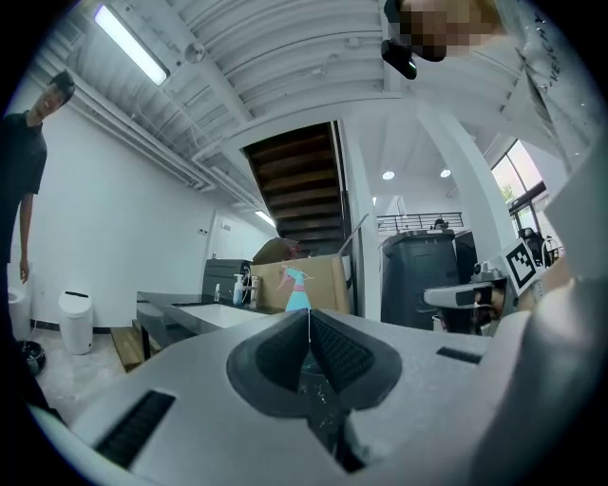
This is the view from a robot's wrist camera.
Input: Check the photo: how much farther is point x=255, y=169 than point x=244, y=123? No need to be exact.
Output: 0.6 m.
Input: How far are point x=255, y=169 and point x=423, y=288 from each other? No need to be exact.
Output: 2.4 m.
Input: Guess how far point x=282, y=215 is from the lens. No need to be exact.
Output: 2.4 m.
